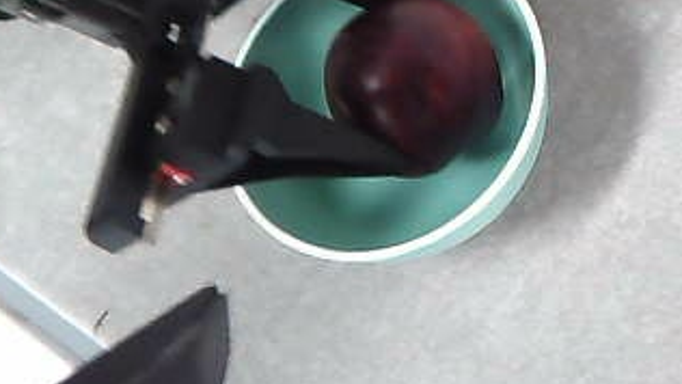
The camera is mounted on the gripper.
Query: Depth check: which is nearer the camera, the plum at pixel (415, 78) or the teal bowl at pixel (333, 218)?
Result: The plum is the nearer one.
